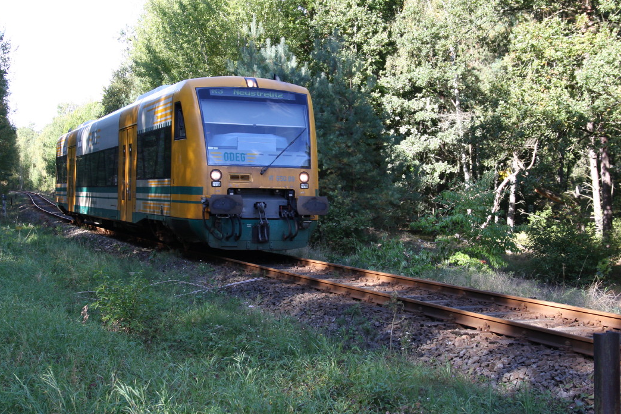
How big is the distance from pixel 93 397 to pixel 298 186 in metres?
7.12

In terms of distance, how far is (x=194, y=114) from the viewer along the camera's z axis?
1031 cm

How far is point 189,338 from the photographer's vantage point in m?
5.92

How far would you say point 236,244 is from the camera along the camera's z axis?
10.6 m

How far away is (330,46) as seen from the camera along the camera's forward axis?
61.2 ft

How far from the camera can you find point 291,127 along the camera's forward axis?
1105cm

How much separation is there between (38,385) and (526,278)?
1646 centimetres

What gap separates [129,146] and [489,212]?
8508 millimetres

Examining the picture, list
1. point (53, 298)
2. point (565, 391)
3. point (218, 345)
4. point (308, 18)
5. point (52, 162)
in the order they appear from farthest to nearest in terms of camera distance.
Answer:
point (52, 162), point (308, 18), point (53, 298), point (218, 345), point (565, 391)

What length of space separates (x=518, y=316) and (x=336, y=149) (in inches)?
366

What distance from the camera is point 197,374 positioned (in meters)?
4.73

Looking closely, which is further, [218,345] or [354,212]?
[354,212]

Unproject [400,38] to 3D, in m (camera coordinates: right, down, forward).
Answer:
(3.87, -7.26, 25.37)

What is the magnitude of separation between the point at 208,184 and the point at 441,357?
573 centimetres

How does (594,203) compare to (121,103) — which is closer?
(594,203)

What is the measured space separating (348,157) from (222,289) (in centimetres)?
786

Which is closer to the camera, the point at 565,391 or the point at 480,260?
the point at 565,391

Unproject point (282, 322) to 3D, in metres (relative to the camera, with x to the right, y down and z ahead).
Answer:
(-0.31, 1.29, 6.58)

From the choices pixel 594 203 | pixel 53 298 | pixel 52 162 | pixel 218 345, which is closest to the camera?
pixel 218 345

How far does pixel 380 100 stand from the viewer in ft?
83.1

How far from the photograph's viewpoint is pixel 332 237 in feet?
50.0

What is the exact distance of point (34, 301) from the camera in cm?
716

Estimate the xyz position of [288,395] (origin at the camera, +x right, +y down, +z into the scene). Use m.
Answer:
(-0.16, 1.38, 4.30)
